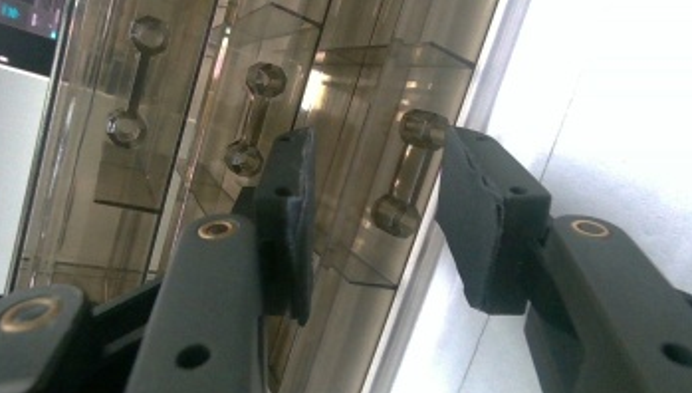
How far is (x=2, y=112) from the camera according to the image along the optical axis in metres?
1.253

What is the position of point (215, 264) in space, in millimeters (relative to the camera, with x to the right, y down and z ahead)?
(-20, 10, 64)

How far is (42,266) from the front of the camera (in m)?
0.115

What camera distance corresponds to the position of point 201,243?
70mm

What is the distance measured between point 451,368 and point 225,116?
98 millimetres

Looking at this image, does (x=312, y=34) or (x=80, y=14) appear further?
(x=312, y=34)

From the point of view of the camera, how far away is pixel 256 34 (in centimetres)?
12.9

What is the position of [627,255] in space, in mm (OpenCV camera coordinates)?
(43, 9, 64)

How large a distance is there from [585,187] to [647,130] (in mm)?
16

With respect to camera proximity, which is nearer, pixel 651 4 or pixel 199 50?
pixel 651 4

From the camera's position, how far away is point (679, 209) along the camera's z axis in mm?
80

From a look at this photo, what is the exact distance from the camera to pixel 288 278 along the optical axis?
0.260 feet

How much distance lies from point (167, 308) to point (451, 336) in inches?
3.36

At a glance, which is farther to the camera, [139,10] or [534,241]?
[139,10]

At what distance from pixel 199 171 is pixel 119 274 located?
0.120ft

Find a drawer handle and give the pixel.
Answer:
(411, 175)

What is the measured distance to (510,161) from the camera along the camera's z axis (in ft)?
0.283

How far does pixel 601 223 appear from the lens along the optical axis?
7.2 cm
